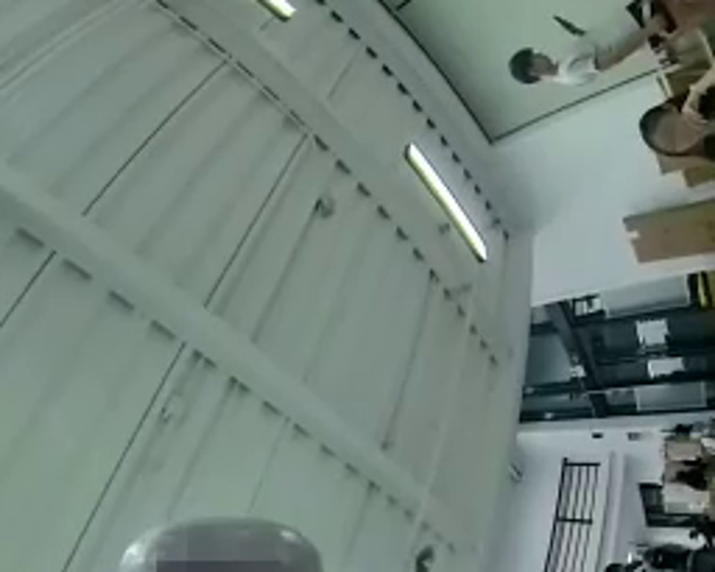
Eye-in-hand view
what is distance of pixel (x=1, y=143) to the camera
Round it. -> 58 in
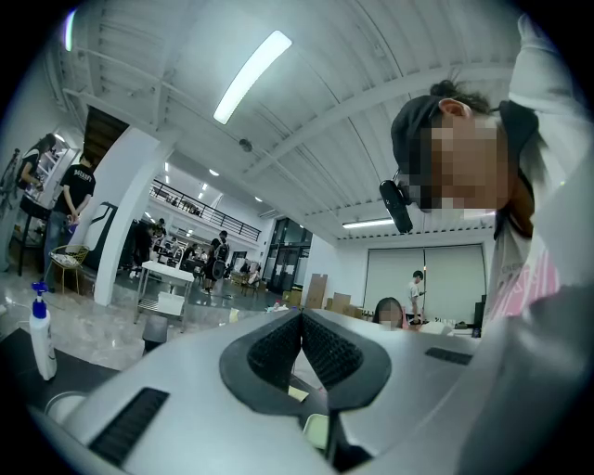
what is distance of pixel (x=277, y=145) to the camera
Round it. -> 72 in
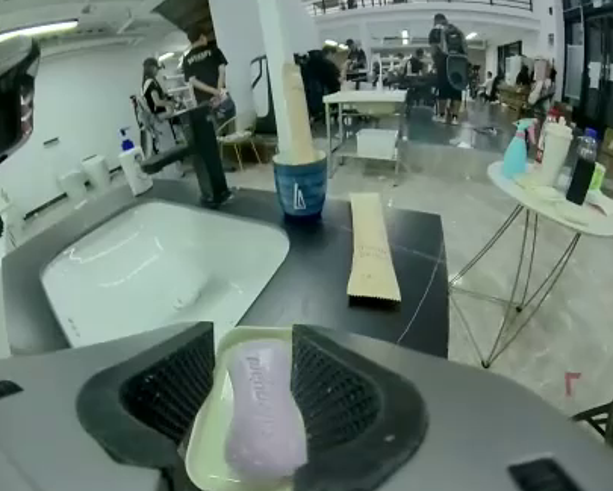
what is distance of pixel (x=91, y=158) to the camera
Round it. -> 107 in
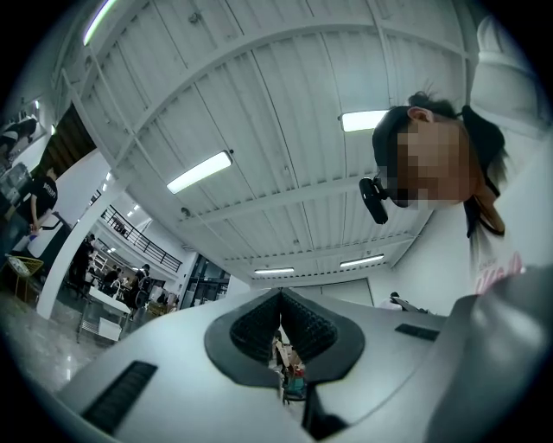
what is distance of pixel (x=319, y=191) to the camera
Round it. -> 69 in
